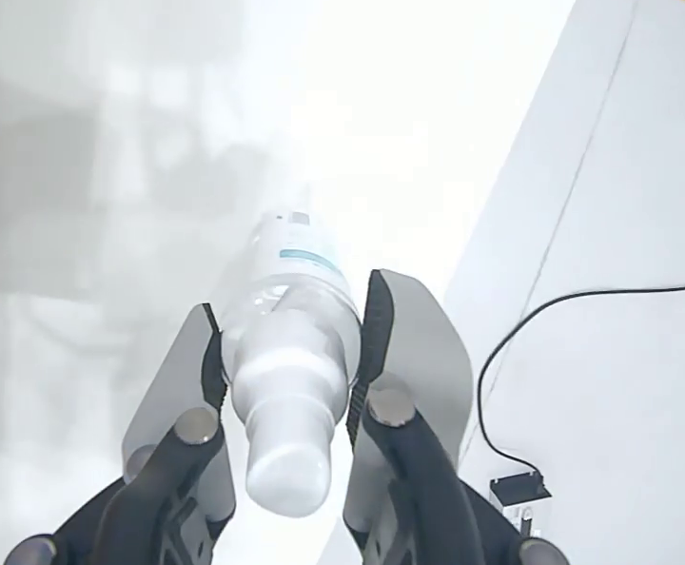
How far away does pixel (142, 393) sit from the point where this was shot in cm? Its depth is about 28.7 centimetres.
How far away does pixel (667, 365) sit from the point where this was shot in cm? Its depth is about 110.8 centimetres.
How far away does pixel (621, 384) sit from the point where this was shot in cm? Its depth is about 109.2 centimetres.
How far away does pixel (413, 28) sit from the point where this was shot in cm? Its depth is about 24.5 centimetres.
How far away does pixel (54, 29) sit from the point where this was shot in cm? Its depth is about 21.3 centimetres.
